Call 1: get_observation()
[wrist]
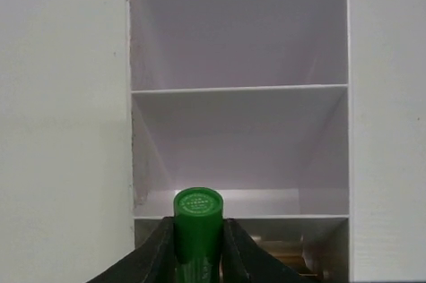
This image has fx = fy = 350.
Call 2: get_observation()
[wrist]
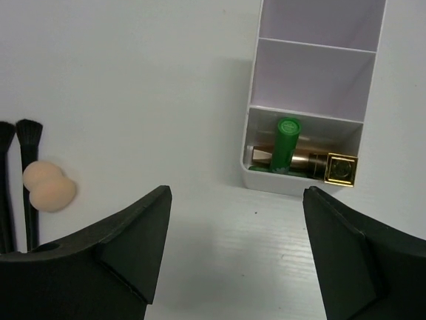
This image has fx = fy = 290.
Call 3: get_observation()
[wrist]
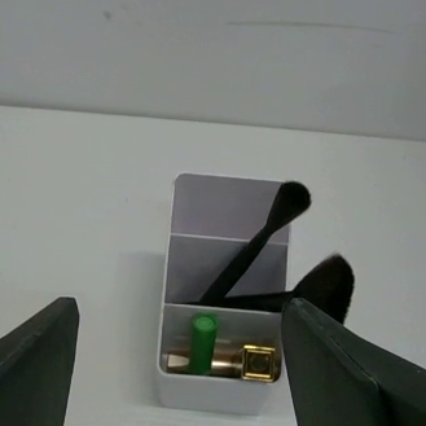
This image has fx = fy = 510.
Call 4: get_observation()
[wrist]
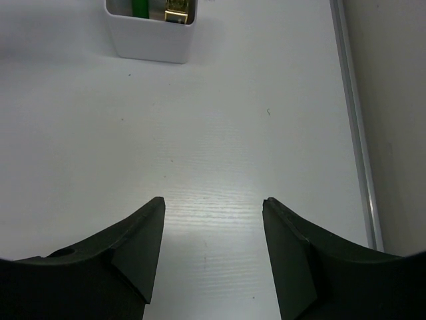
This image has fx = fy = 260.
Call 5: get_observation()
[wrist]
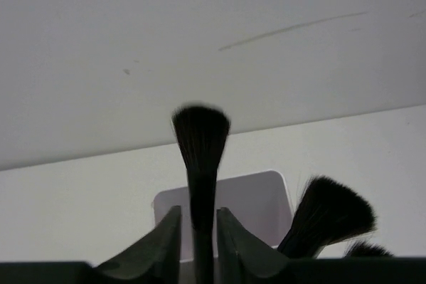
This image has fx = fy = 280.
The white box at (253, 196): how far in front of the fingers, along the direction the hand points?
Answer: 40 millimeters
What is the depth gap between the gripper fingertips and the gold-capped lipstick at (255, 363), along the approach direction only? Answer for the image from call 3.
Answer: 91 millimeters
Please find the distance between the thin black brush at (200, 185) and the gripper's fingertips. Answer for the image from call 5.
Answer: 22 millimeters
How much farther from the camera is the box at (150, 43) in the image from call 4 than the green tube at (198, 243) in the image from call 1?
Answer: 172 millimeters
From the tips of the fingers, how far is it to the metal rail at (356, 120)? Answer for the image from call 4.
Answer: 347 millimeters
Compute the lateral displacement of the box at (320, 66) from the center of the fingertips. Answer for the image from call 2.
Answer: right 71 millimeters
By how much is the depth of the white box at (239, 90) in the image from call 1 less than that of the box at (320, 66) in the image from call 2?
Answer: 98 millimeters
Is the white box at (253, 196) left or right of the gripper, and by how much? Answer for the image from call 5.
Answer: right 38 millimeters
